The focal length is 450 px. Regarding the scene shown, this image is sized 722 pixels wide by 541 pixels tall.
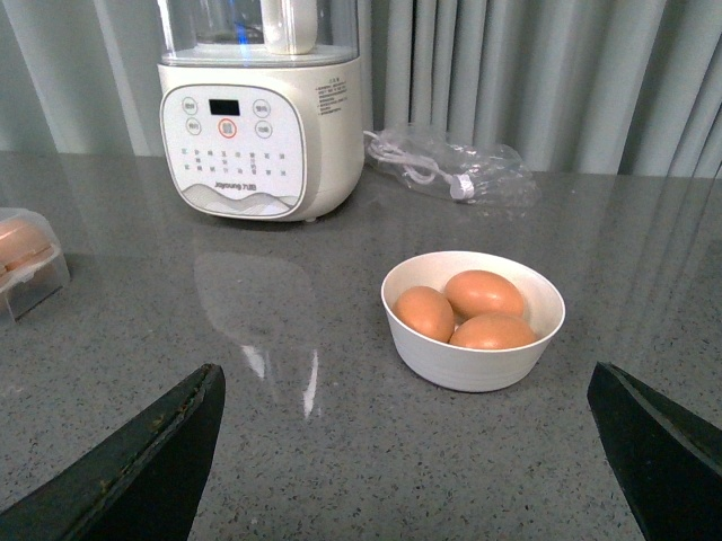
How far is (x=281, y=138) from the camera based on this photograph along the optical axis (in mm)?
422

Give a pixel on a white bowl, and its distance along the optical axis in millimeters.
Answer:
(474, 361), 255 millimeters

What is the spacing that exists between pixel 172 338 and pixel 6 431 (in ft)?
0.355

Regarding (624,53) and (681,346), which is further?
(624,53)

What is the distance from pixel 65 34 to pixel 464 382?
2.642 ft

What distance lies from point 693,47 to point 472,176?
33.4 centimetres

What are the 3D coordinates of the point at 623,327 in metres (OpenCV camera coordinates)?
(0.201, 0.040, 0.343)

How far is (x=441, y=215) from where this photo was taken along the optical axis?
53.1 cm

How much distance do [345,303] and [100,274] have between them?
0.237 metres

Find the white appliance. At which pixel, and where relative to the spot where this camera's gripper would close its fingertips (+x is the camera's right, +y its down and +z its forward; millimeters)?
[262, 129], offset (-101, -160, 319)

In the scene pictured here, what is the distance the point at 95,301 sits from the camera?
14.86 inches

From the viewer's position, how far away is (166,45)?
0.431 metres

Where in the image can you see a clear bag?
(451, 169)

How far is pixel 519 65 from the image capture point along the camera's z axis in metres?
0.627

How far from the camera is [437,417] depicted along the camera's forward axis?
0.873ft

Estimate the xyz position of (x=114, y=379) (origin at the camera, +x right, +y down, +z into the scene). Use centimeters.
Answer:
(-16.5, 6.9, 29.7)

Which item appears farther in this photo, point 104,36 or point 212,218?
point 104,36

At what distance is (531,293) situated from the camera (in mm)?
317

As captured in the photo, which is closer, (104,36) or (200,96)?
(200,96)

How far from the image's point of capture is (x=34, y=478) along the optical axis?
0.763ft
